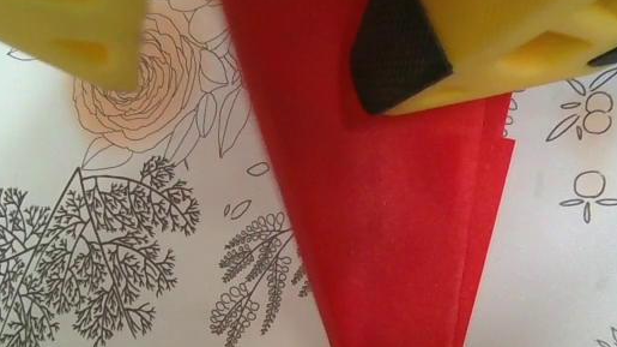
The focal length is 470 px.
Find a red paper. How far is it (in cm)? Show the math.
Location: (374, 213)
Endpoints: (278, 183), (508, 109)
Apparent size = √((508 - 278)² + (183 - 109)²) = 242 px
Physical size ≈ 5.2 cm
Distance = focal length × physical size / apparent size = 470 × 5.2 / 242 = 10.1 cm
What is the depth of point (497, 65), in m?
0.066
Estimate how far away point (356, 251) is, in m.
0.099
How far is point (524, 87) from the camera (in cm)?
7.5
